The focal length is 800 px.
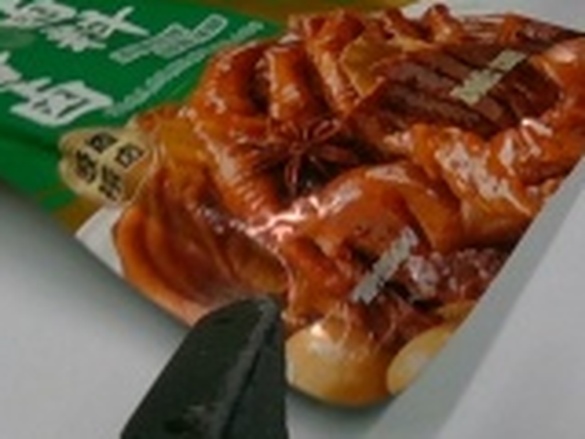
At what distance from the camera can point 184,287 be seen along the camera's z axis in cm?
18.0

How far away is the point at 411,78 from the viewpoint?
0.228 meters

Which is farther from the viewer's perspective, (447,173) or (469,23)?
(469,23)

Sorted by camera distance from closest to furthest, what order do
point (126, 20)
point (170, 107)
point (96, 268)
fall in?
1. point (96, 268)
2. point (170, 107)
3. point (126, 20)

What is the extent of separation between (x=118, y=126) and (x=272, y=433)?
133 mm

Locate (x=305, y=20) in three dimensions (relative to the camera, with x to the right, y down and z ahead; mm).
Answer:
(5, -60, 253)

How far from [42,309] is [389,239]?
8.0cm

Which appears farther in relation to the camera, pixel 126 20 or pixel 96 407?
pixel 126 20

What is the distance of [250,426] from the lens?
0.270ft

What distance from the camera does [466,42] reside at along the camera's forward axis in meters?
0.253

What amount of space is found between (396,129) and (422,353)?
0.225ft

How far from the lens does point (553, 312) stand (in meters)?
0.179

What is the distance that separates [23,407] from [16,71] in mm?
101

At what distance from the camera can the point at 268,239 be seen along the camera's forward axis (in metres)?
0.181

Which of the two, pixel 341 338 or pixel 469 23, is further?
pixel 469 23

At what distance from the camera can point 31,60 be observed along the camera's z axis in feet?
0.772

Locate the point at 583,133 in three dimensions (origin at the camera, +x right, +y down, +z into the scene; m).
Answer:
(0.081, -0.024, 0.217)

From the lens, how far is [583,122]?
0.221 meters

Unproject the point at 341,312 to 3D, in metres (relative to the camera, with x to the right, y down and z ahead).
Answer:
(0.011, 0.020, 0.169)

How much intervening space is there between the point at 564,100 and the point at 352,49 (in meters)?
0.064

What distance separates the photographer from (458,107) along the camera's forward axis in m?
0.217

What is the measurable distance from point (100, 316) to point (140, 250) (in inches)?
0.69

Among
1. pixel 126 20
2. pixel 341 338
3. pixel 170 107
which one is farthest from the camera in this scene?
pixel 126 20
